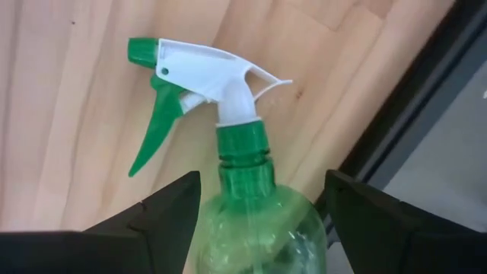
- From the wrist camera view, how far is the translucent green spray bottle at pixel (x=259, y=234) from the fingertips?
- 4.2cm
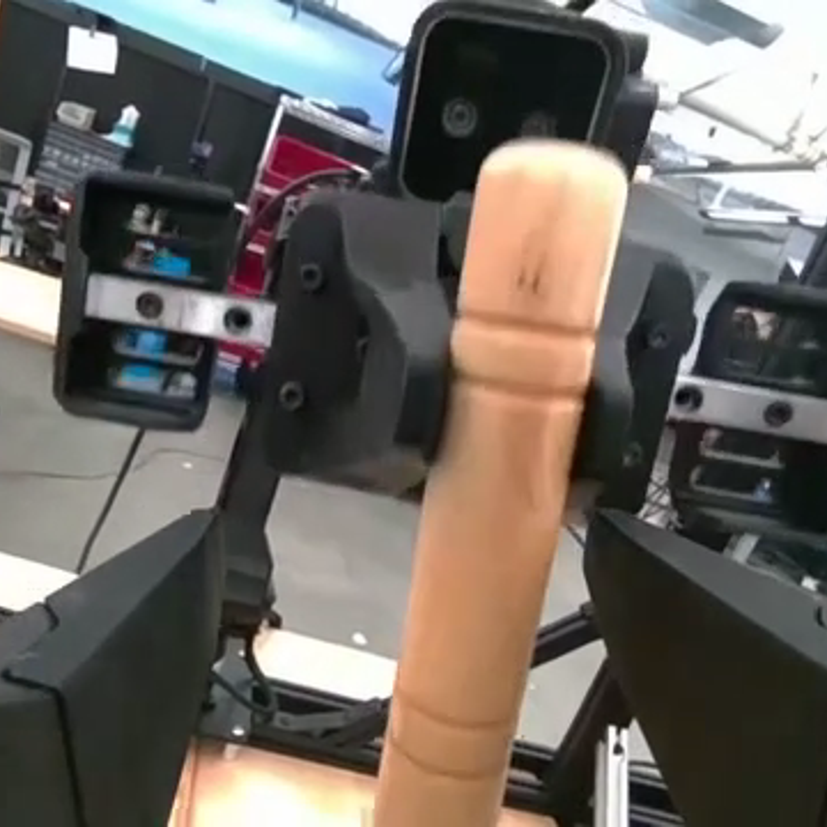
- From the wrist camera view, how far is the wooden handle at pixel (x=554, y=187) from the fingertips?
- 5.4cm
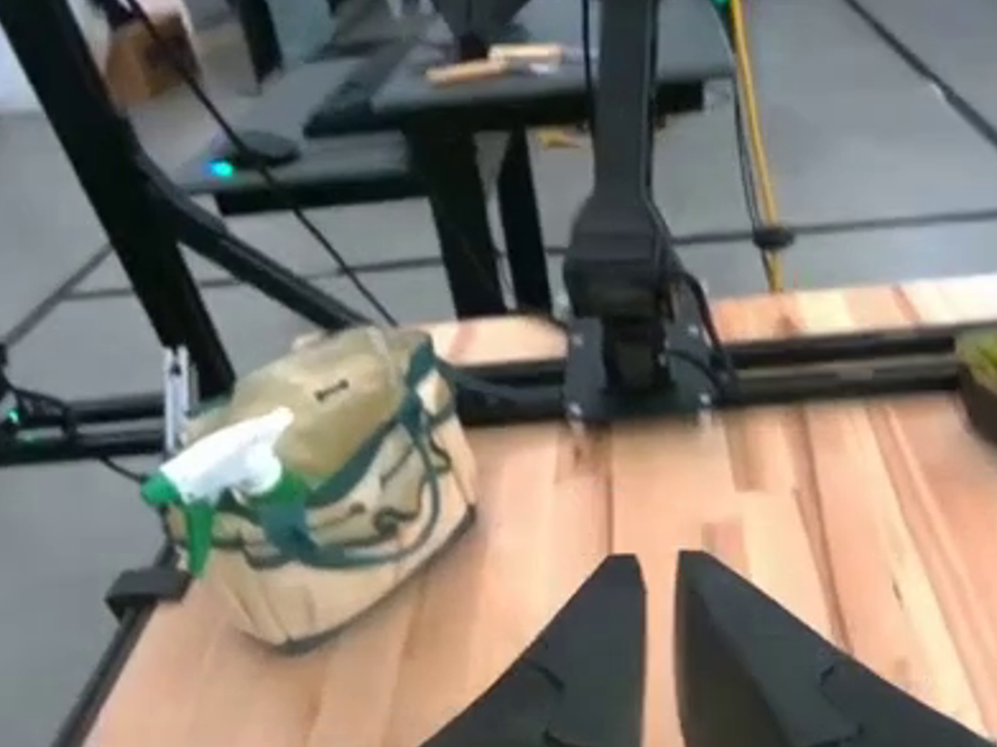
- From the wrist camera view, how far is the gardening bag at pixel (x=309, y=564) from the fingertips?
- 41.6cm
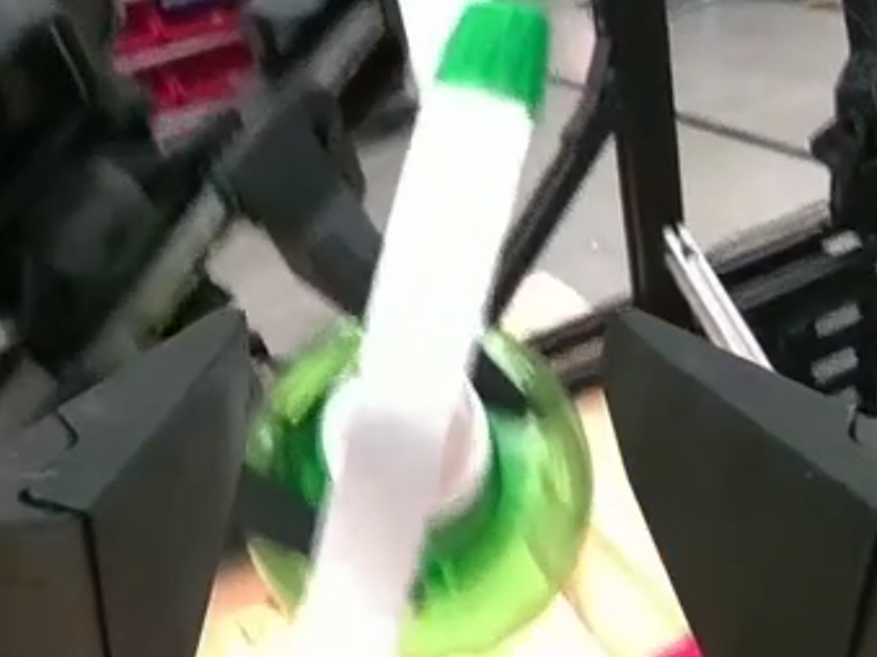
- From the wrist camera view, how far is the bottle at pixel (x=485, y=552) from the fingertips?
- 7.4cm
